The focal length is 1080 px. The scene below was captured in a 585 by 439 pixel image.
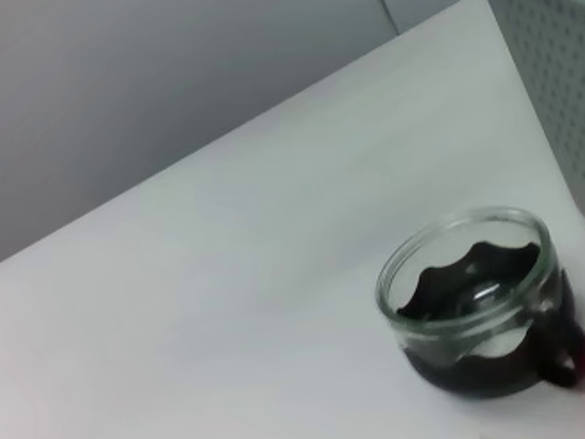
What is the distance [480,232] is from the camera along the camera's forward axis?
489mm

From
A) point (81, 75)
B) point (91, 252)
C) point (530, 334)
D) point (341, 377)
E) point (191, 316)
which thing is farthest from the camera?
point (81, 75)

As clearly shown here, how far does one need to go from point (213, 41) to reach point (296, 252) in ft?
1.065

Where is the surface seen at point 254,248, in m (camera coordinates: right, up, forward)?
(-0.022, -0.017, 0.624)

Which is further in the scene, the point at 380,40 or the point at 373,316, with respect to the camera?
the point at 380,40

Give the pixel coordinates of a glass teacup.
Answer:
(482,300)

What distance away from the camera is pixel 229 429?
504 millimetres

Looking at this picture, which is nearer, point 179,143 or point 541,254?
point 541,254

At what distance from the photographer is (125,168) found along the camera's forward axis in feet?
3.005

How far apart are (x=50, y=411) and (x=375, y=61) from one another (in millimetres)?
331

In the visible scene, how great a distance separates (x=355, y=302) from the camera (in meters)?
0.537

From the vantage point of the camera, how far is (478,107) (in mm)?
638

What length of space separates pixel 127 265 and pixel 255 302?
13.3 centimetres

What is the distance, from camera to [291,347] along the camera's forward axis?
53.1 centimetres

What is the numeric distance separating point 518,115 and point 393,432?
0.765ft

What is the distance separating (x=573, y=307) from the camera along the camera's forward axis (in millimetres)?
443

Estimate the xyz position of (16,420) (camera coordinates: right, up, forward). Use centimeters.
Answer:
(-14.6, -10.6, 59.5)

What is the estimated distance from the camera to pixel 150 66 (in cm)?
87.6
